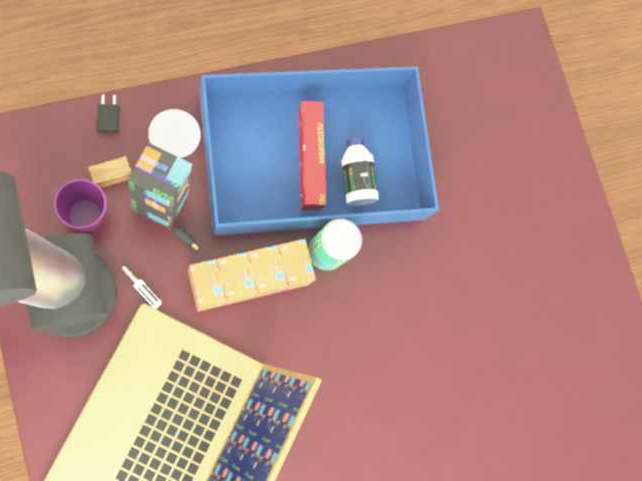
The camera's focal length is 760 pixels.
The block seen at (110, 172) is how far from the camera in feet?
4 feet.
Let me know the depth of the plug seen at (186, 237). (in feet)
4 feet.
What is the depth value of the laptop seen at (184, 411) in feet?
4 feet.
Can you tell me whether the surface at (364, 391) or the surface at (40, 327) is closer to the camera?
The surface at (40, 327).
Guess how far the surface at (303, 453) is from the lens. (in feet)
4 feet.
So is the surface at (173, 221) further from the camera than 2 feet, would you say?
Yes.
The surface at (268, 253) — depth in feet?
4 feet.
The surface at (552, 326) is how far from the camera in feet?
5 feet.
